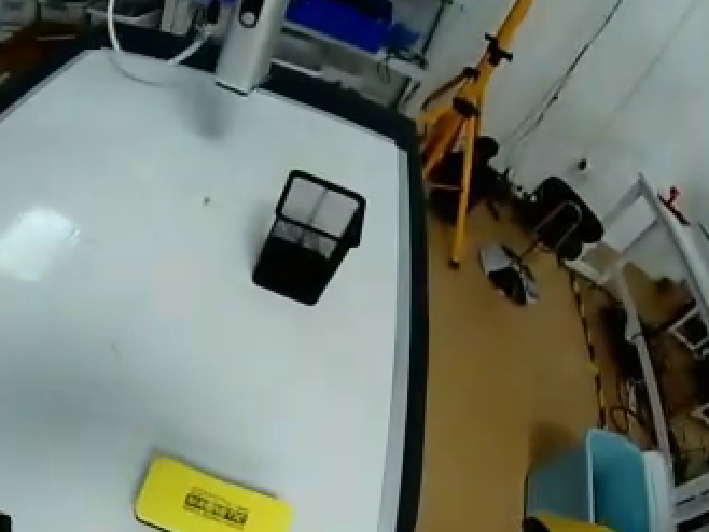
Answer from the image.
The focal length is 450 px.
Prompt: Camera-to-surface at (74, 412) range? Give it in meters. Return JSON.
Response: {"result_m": 0.29}

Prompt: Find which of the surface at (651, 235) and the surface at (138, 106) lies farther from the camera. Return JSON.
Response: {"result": "surface at (651, 235)"}

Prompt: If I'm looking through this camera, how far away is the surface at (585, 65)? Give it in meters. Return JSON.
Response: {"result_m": 2.21}

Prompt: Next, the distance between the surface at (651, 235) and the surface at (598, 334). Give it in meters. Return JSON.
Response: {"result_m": 0.68}

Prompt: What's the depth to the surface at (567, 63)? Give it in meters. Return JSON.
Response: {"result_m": 2.22}

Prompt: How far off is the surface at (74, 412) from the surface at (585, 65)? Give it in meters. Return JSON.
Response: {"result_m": 2.80}

